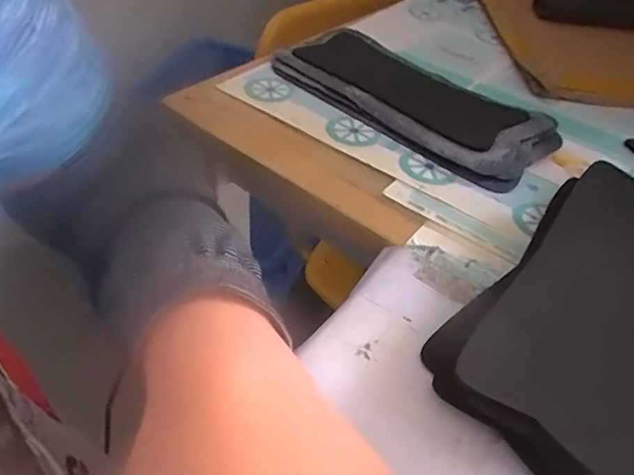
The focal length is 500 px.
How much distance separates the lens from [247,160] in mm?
354

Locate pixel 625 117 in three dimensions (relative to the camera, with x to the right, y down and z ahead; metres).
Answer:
(0.256, -0.099, 0.412)

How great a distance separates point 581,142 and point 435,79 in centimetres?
13.0

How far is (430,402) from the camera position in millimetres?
220

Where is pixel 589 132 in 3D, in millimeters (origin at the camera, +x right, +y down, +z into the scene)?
(212, -82, 387)

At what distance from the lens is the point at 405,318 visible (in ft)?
0.823

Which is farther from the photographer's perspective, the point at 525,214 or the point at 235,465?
the point at 525,214

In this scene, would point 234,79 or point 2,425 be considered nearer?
point 2,425

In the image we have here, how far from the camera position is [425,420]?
0.212 m

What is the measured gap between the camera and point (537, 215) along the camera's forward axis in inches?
12.42

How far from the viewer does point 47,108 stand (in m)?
0.254

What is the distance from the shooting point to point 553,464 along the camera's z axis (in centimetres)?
18.6

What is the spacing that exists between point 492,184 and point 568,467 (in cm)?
19.3

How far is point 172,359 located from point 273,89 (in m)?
0.294

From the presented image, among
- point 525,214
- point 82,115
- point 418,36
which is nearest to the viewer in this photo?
point 82,115

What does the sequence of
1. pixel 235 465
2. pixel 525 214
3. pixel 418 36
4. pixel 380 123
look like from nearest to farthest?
pixel 235 465 < pixel 525 214 < pixel 380 123 < pixel 418 36

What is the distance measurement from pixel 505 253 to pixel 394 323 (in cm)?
8.6

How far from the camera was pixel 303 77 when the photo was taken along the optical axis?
1.392ft

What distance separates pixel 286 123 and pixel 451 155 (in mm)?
122

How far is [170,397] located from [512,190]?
25.7 centimetres

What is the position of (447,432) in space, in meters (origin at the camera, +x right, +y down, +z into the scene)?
(0.055, 0.082, 0.210)

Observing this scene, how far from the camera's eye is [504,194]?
326 mm

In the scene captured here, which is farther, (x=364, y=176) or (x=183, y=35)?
(x=183, y=35)
